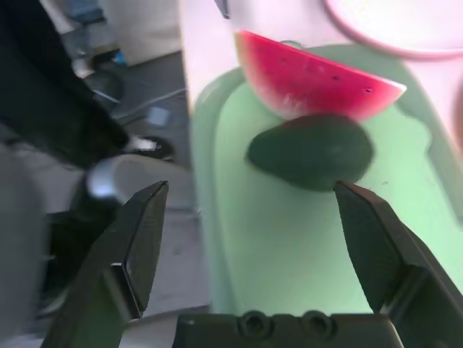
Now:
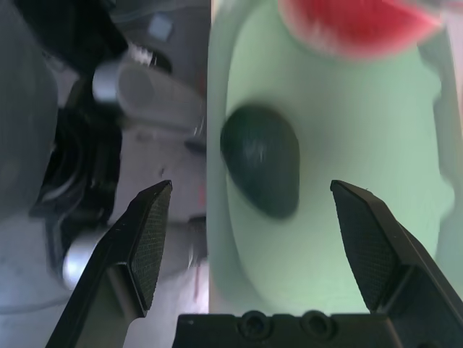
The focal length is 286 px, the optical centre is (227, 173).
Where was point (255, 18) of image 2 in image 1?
[230, 100]
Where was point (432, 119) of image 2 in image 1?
[430, 168]
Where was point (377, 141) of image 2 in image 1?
hidden
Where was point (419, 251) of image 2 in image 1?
on the gripper
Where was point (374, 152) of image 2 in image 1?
hidden
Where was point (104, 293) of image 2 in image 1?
on the gripper
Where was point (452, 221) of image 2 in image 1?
out of view
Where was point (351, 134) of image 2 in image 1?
hidden
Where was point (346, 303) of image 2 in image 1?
out of view
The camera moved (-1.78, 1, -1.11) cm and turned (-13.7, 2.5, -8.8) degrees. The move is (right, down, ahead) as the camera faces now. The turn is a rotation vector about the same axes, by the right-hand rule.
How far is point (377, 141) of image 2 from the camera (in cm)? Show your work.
Same point in image 1: hidden, so can't triangulate
Estimated depth: about 21.4 cm
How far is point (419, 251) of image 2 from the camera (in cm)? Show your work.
Same point in image 1: it moves with the camera, so can't triangulate
Estimated depth: about 7.9 cm
